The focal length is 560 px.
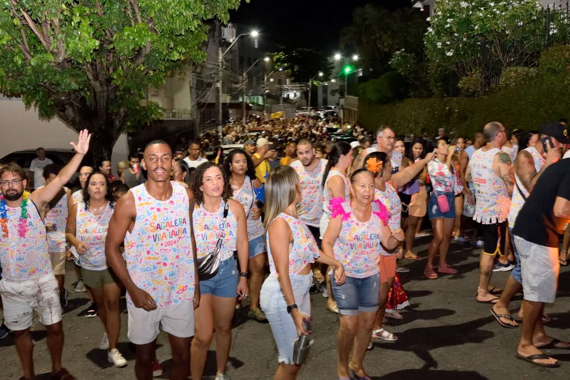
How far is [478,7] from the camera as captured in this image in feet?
67.6

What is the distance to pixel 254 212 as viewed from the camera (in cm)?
635

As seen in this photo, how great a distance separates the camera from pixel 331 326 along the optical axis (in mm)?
6228

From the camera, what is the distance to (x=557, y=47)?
1371 cm

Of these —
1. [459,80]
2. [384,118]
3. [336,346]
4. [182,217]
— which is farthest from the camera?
[384,118]

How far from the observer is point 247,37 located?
7617 centimetres

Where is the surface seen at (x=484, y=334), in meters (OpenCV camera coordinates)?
(2.05, 1.48, 5.90)

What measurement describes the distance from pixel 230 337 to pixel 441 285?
157 inches

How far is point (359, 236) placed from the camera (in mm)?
4455

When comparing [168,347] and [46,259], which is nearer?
[46,259]

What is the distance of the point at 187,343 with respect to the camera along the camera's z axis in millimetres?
4058

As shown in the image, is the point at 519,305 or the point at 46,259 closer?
the point at 46,259

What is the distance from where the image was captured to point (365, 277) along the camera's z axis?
14.7 ft

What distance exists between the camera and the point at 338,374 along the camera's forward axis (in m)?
4.82

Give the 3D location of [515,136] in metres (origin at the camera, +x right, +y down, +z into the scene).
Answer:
(3.87, -0.91, 9.54)

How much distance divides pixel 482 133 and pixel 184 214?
7073 millimetres

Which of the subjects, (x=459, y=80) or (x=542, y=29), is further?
(x=459, y=80)

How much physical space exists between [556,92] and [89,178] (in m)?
10.6

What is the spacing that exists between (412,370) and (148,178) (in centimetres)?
292

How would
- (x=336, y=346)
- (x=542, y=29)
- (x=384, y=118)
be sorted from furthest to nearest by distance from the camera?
(x=384, y=118), (x=542, y=29), (x=336, y=346)

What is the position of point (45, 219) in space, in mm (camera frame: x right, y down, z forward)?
(-2207, 272, 5050)

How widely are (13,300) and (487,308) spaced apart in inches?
200

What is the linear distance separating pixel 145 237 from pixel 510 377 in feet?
10.9
